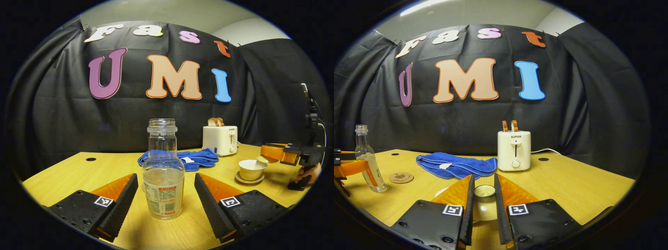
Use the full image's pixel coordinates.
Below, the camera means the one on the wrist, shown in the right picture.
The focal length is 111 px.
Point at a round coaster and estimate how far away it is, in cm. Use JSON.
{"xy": [401, 177], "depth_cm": 24.7}
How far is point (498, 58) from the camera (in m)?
0.592
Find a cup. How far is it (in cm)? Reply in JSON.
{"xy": [485, 203], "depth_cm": 8.8}
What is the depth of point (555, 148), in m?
0.613
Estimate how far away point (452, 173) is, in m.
0.338
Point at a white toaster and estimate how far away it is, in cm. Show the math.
Pixel: (514, 150)
Opposite edges: (497, 150), (531, 150)
Span in pixels = 531 - 497 = 34 px
Physical span ≈ 13.0 cm
Distance = focal length × physical span / span in pixels = 111 × 13.0 / 34 = 42.4 cm
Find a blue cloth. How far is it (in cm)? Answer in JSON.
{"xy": [457, 166], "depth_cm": 39.0}
